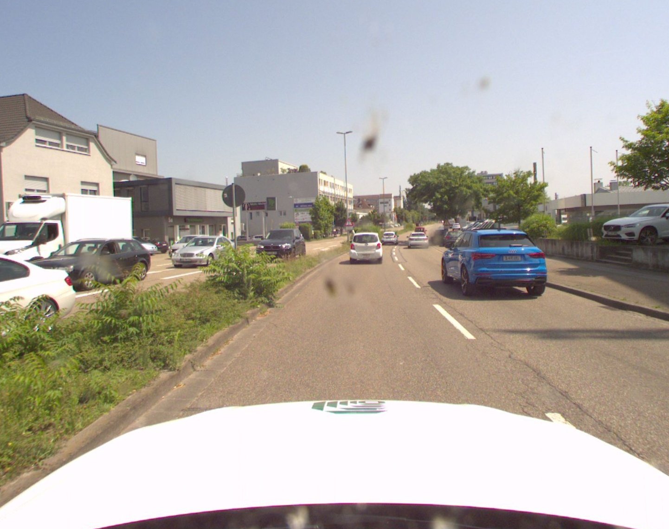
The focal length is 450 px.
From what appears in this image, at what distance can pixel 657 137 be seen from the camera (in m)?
12.9

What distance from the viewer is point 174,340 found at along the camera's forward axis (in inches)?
207

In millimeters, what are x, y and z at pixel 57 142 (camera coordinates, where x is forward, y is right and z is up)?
(33053, -20454, 8940)

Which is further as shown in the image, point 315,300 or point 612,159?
point 612,159

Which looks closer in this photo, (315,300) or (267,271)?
(267,271)

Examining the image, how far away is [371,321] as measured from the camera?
7836 millimetres

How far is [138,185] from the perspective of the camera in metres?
45.5

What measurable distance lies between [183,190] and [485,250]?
4211 cm

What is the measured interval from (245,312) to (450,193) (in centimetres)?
3955

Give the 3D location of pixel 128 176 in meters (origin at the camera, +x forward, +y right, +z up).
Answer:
(49.46, -22.70, 9.65)

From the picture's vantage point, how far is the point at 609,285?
1071cm

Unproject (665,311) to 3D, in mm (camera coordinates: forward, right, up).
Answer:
(7616, 5610, -770)

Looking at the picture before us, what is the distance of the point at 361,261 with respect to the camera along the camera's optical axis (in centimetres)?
2346

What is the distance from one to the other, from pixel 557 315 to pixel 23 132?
115ft

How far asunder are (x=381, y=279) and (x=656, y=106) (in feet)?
34.4

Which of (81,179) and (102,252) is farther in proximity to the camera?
(81,179)

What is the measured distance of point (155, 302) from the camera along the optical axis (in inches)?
207

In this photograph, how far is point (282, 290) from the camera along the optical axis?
37.1ft

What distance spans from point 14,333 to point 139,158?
5535 cm

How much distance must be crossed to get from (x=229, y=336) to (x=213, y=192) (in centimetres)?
4803

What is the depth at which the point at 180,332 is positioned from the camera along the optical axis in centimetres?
511

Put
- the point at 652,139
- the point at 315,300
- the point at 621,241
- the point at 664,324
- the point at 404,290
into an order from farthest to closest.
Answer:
the point at 621,241
the point at 652,139
the point at 404,290
the point at 315,300
the point at 664,324

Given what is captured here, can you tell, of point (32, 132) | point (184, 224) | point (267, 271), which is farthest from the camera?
point (184, 224)
